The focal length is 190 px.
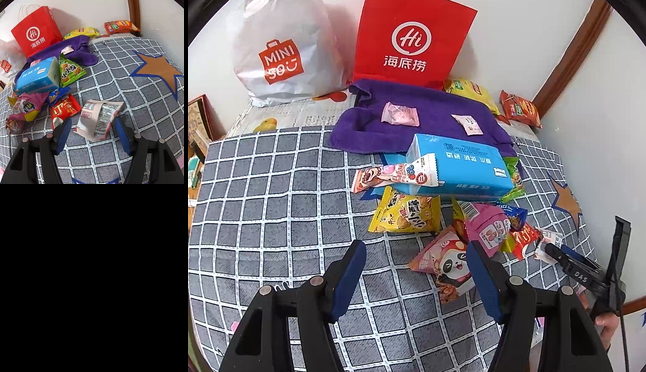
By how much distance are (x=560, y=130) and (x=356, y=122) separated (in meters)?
0.712

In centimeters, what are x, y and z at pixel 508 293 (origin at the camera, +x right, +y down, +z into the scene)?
(4.0, 4.6, 6.5)

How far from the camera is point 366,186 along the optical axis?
0.819 ft

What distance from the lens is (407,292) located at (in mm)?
193

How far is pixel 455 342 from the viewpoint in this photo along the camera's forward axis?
0.559 feet

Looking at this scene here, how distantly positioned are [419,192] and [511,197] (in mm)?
192

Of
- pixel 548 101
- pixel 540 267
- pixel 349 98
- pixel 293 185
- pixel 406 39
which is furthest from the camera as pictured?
pixel 548 101

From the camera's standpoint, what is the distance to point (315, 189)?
0.770 ft

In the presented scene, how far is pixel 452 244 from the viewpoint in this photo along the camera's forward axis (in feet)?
0.642

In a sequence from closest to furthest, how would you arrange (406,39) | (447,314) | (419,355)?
(419,355) → (447,314) → (406,39)

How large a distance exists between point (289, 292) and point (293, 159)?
247 mm

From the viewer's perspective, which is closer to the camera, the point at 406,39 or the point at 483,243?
the point at 483,243

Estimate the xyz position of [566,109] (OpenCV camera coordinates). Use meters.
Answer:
(0.568, -0.298, 0.508)

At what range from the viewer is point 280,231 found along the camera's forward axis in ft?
0.616

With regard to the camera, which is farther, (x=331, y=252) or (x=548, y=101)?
(x=548, y=101)

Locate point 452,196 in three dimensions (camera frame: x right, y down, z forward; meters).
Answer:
(0.050, 0.014, 0.267)

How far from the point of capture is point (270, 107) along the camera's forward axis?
303mm

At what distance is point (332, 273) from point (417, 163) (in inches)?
6.60

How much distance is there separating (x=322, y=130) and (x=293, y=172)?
0.094m

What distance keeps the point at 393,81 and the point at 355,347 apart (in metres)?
0.492

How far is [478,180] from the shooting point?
0.253 meters

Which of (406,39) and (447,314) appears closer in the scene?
(447,314)

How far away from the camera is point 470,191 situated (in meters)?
0.265
